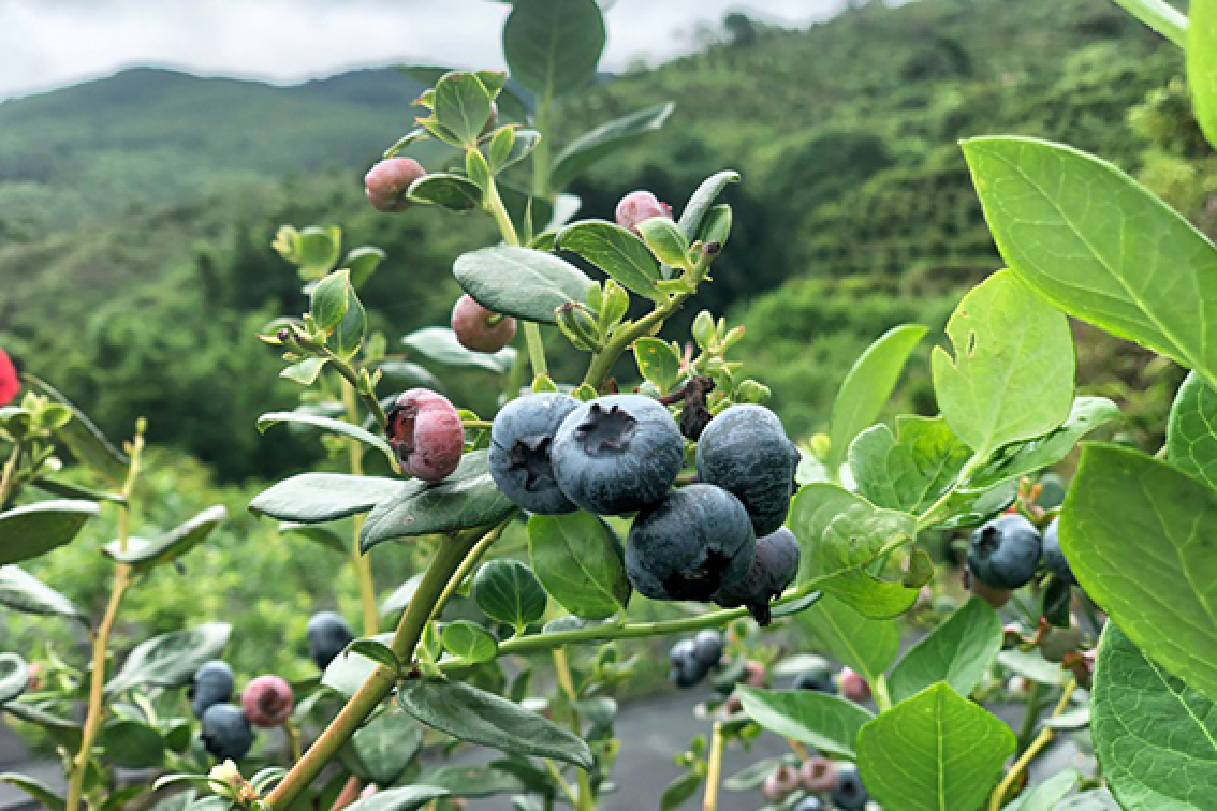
longest dimension the blueberry cluster at x=642, y=479
Options: 1.6 inches | 3.4 inches
1.6 inches
What's the actual width across the unripe pink berry at x=426, y=434?
0.5 inches.
How much jaw opening does the ripe blueberry at x=617, y=453 require?
0.6 inches.
What's the as-the-crow-flies distance from the green leaf at x=490, y=721 to the blueberry cluster at x=642, y=479?
Options: 5.6 inches | 3.4 inches | 9.5 inches | 2.0 inches
2.0 inches
